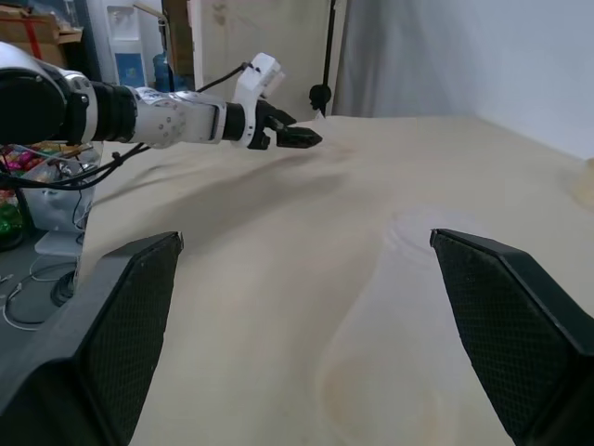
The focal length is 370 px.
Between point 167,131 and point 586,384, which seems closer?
point 586,384

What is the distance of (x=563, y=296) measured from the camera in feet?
0.212

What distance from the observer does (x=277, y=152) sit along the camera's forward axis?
0.588m

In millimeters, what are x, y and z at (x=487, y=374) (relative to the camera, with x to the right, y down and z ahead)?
(41, 32, 76)

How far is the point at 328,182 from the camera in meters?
0.517

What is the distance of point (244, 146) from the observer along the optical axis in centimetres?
52.3

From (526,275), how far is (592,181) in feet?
1.988

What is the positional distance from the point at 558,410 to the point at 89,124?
1.304ft

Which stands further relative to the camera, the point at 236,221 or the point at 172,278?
the point at 236,221

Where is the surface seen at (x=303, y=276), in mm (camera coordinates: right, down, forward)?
(11, 50, 344)

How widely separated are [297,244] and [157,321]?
1.015 feet

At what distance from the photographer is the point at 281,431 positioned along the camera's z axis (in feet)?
0.721

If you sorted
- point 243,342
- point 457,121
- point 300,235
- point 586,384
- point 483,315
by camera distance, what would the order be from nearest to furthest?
point 586,384 → point 483,315 → point 243,342 → point 300,235 → point 457,121

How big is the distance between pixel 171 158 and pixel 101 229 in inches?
7.35

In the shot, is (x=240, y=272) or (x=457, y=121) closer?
(x=240, y=272)

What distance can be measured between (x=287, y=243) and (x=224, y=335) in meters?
0.136

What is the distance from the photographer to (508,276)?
0.070 metres

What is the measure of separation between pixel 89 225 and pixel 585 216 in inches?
24.88

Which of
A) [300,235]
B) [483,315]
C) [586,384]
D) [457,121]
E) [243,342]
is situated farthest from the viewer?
[457,121]

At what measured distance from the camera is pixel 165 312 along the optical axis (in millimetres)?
88

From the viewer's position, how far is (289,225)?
1.378 feet

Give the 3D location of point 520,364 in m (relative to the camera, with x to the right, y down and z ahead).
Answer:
(0.042, 0.026, 0.067)

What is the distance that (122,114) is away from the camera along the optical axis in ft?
1.242
